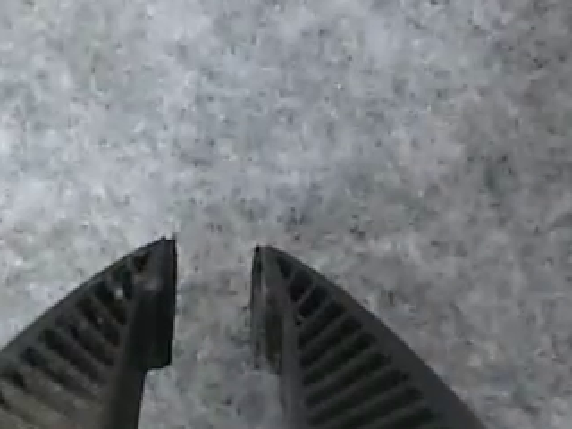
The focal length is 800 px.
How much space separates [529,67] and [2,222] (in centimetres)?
9.6

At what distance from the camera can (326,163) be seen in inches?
5.53

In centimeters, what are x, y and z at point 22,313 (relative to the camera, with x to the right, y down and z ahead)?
(-4.4, 1.6, 13.6)

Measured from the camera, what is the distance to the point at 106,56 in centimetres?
13.6

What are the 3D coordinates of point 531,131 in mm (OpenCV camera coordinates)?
(44, -15, 145)

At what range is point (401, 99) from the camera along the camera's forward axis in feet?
0.466

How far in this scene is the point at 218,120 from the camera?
13.8 cm

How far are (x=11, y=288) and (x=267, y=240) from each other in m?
0.043

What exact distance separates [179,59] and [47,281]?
44 millimetres

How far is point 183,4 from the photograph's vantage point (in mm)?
138

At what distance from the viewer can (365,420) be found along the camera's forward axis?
98 mm

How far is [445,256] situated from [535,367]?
0.97 inches

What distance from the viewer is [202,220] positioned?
138mm

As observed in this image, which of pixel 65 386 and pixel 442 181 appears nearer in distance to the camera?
pixel 65 386

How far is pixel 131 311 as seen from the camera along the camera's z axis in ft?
0.359

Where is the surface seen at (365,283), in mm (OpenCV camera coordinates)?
(14, 12, 141)

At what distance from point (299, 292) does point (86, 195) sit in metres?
0.041

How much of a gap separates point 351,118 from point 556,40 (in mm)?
40

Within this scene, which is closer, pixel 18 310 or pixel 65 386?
pixel 65 386

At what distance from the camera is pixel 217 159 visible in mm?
138
